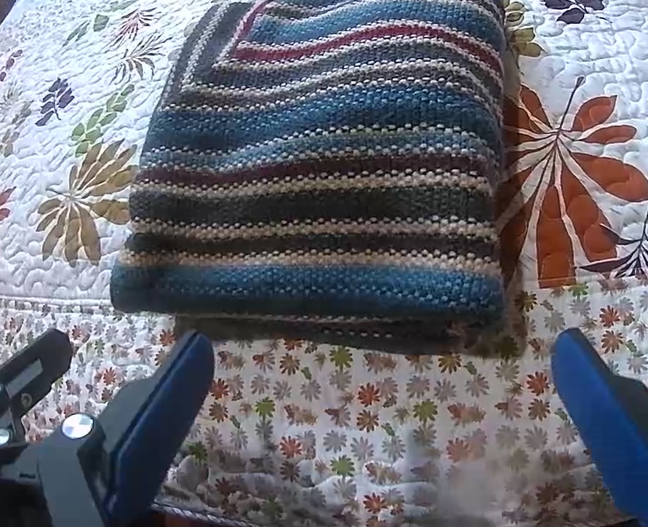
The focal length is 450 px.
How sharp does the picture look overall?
Slightly soft, but mostly clear

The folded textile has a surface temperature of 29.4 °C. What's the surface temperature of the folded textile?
The folded textile's surface temperature is 29.4 °C.

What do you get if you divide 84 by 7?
Dividing 84 by 7 gives 12.

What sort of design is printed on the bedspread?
It has leaf and floral shapes in colours such as orange, green and brown on a pale background.

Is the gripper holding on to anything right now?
No, nothing

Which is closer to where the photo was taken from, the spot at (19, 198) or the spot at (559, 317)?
the spot at (559, 317)

